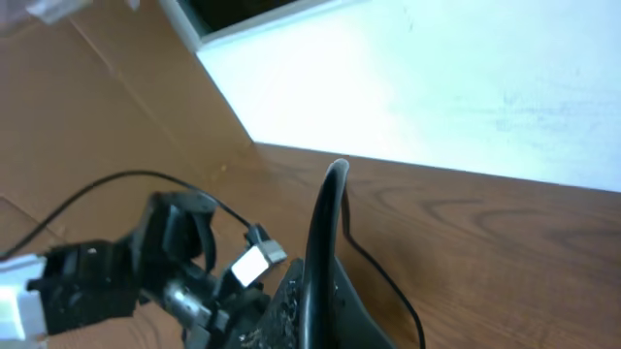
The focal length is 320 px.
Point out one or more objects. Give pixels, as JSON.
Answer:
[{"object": "black cable", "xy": [375, 263]}]

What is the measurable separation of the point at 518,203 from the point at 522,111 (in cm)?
15.1

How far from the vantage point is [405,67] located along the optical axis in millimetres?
540

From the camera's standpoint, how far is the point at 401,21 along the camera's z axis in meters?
0.488

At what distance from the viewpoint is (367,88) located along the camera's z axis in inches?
24.69

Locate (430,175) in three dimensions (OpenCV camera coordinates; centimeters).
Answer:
(25.1, 0.6, 64.2)

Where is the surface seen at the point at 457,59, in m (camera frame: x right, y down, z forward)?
(0.227, -0.172, 0.474)

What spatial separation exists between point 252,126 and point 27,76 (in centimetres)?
57.9

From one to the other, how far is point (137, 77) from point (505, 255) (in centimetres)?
95.2

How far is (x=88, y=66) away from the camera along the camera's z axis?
0.796 meters

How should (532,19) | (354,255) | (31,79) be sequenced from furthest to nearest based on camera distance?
(31,79) → (354,255) → (532,19)

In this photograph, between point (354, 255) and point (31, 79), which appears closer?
point (354, 255)

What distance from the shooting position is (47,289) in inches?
10.51

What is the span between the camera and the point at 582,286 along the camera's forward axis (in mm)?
390

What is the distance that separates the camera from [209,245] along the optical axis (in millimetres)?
346

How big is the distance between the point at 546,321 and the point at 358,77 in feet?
1.578

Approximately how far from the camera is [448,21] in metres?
0.444

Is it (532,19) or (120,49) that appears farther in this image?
(120,49)
